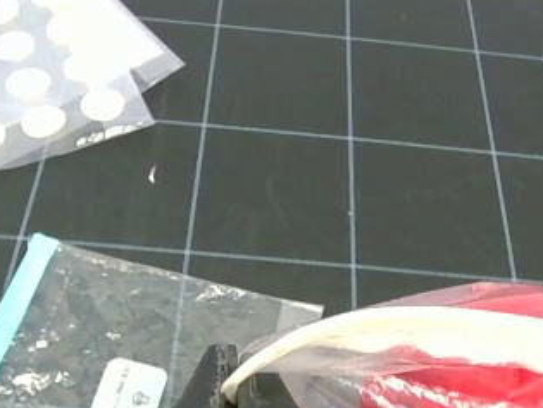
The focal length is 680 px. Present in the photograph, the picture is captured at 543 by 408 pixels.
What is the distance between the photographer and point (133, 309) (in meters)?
0.389

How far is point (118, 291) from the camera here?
39.4 centimetres

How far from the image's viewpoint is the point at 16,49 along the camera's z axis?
506mm

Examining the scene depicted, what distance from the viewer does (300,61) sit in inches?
21.04

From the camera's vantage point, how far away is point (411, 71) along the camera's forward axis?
0.540m

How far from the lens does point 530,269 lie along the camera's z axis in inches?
17.15

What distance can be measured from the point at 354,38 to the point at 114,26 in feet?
0.611

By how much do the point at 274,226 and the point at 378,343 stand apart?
0.298 meters

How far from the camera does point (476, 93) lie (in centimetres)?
53.2

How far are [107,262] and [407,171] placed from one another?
21.3 centimetres

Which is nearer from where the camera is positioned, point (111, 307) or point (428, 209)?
point (111, 307)

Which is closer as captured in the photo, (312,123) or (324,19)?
(312,123)

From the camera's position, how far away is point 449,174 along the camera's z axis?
47.8 cm

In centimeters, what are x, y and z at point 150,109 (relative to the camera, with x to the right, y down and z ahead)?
(-8.5, -6.6, 48.9)

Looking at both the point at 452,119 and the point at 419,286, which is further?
the point at 452,119

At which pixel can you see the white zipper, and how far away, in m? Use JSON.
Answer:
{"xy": [476, 334], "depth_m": 0.141}

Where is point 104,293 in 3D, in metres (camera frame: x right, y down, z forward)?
(-0.098, 0.053, 0.392)

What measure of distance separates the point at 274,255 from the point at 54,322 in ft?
0.453
